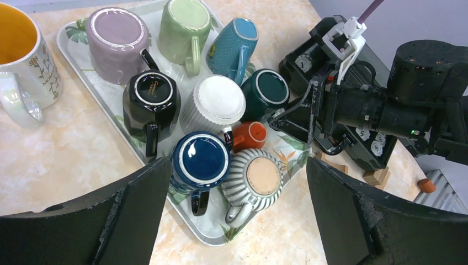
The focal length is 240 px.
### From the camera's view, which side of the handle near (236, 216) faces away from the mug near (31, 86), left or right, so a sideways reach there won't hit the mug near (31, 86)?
right

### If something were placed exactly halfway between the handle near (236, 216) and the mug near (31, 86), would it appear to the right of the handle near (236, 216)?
no

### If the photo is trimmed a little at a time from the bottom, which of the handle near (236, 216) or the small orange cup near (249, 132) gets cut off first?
the handle

